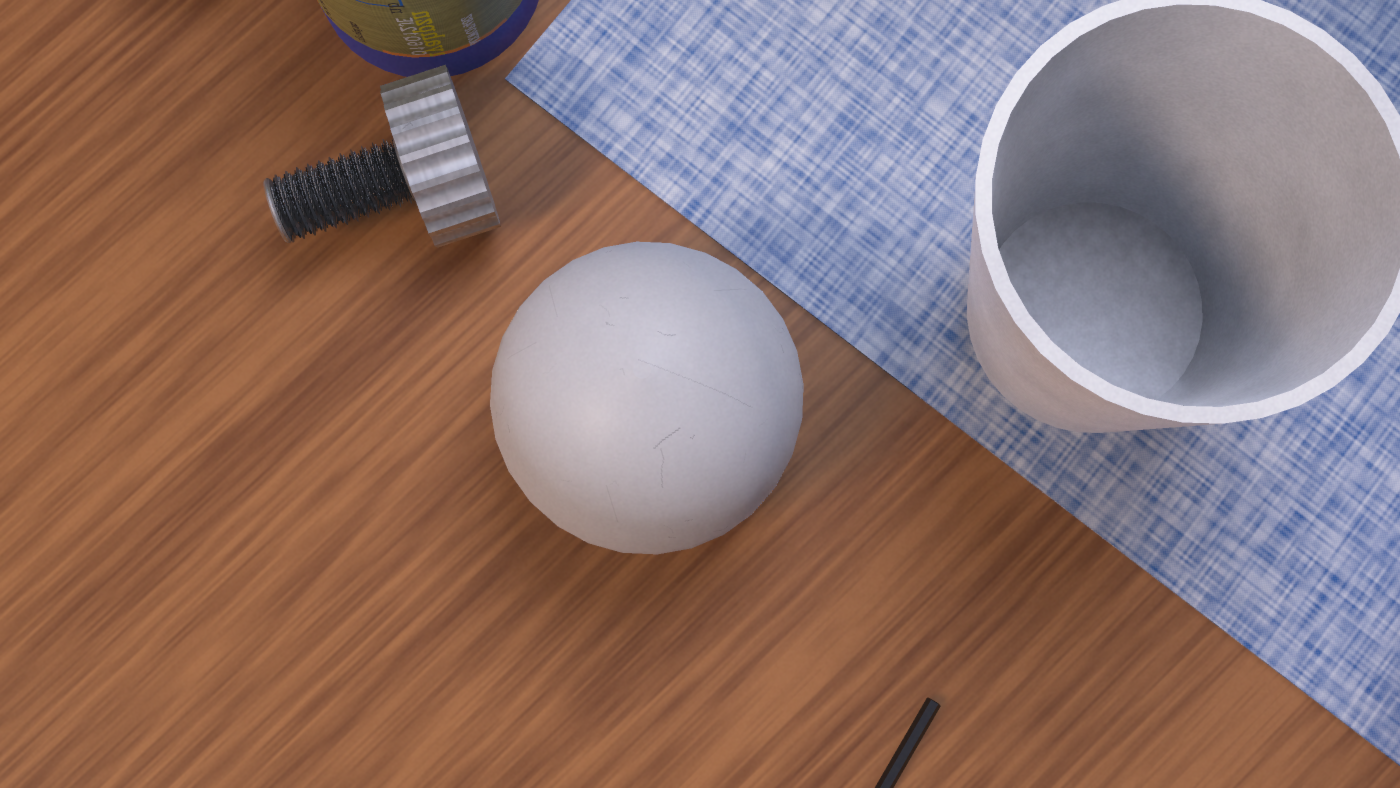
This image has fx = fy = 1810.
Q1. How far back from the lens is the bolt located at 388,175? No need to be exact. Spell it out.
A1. Forty-one centimetres

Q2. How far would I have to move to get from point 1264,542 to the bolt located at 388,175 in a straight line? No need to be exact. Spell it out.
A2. Twenty-two centimetres

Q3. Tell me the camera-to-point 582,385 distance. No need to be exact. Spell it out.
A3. Thirty-six centimetres

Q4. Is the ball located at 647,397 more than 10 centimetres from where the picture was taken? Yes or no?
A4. Yes

